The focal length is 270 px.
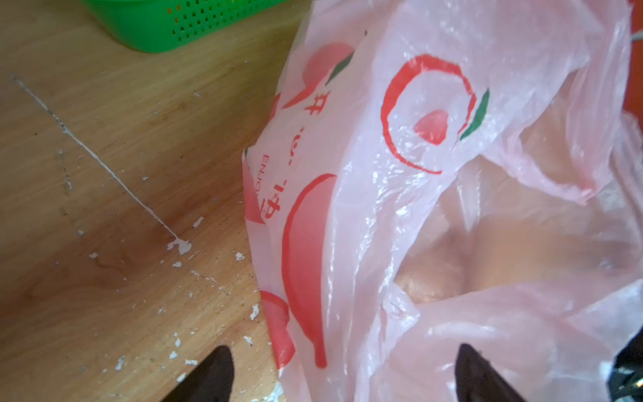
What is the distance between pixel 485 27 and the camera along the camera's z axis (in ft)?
0.441

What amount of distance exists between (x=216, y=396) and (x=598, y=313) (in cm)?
22.6

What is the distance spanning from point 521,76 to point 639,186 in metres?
0.166

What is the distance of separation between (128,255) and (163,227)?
0.096ft

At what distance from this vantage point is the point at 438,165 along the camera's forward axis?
0.118 m

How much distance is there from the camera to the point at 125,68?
9.81 inches

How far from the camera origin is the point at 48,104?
0.229m

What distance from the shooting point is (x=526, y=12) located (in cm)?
14.7

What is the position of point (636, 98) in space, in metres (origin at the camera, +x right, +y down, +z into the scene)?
(0.514, -0.156, 0.399)

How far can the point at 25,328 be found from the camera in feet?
0.638

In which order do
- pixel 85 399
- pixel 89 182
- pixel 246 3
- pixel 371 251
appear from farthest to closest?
pixel 246 3
pixel 89 182
pixel 85 399
pixel 371 251

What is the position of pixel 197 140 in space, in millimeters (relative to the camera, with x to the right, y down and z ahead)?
(-109, -50, 250)

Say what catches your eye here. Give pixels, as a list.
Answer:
- red ring [425,112]

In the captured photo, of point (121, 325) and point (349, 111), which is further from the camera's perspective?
point (121, 325)

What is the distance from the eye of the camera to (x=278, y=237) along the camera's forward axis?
115 mm

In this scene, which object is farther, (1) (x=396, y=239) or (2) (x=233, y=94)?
(2) (x=233, y=94)

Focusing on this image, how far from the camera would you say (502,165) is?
19.2 cm

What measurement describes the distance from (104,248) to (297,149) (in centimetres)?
18.5
